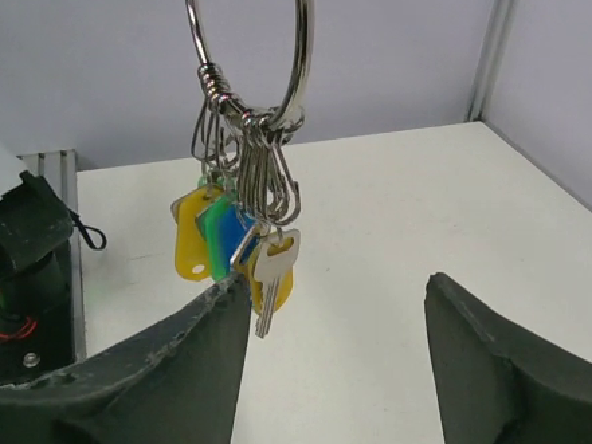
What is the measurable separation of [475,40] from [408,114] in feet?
0.581

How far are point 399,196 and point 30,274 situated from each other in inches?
18.87

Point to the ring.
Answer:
[302, 31]

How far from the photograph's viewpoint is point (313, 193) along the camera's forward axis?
756 millimetres

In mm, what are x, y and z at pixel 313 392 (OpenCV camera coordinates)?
(17, 163, 498)

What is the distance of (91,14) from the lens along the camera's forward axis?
71.0cm

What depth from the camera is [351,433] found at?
0.466 m

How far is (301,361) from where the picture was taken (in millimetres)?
526

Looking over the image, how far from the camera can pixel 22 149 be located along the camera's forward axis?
79.5 cm

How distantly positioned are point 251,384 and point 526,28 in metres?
0.738

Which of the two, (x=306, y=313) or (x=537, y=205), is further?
(x=537, y=205)

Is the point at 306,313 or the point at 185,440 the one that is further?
the point at 306,313

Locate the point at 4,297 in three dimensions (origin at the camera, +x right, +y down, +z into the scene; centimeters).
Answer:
(-28.2, 7.3, 53.2)

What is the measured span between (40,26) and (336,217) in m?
0.457

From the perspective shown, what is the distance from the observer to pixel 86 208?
0.705 metres

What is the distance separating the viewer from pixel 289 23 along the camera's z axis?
0.798 metres

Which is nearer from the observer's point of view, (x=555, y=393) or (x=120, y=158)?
(x=555, y=393)

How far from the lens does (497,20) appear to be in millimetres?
891
